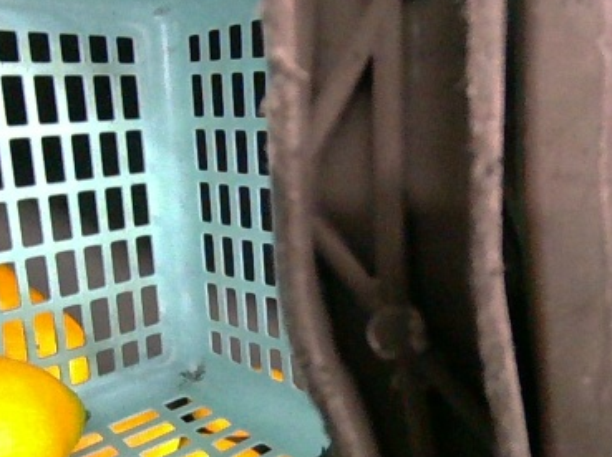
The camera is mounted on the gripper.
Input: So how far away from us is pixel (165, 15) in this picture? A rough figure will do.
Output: About 330 mm from the camera.
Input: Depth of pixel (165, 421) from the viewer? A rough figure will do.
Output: That's 341 mm.
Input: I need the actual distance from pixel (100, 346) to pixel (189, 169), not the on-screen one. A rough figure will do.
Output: I'd say 100 mm.
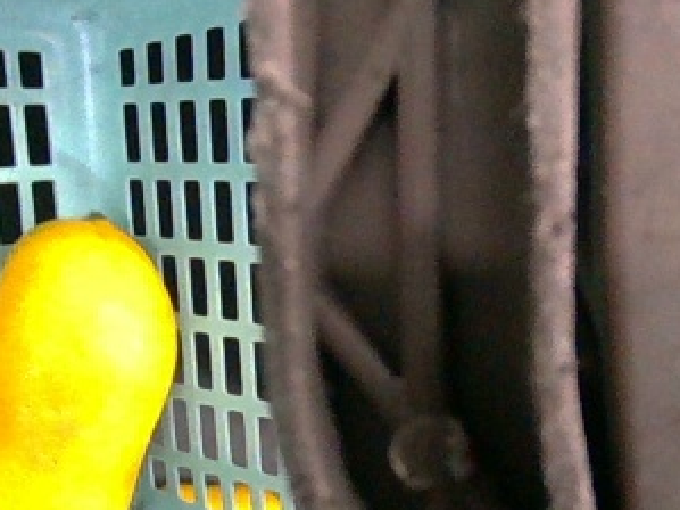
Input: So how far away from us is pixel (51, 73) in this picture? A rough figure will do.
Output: About 324 mm from the camera.
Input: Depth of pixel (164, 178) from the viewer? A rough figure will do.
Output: That's 317 mm.
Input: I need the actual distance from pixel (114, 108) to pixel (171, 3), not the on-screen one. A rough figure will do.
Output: I'd say 46 mm.
